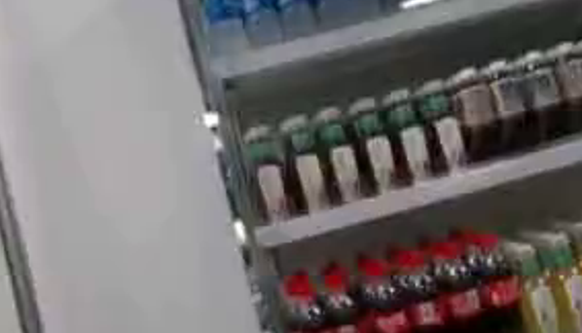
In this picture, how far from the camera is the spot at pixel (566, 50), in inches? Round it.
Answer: 53 inches
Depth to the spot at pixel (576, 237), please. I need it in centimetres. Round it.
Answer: 130 centimetres
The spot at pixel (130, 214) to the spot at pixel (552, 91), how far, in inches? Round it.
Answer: 44 inches
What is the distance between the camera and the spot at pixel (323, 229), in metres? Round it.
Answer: 1.28 metres
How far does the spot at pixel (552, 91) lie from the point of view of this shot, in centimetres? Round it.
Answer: 134 centimetres
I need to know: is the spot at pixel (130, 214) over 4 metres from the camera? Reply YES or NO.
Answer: NO
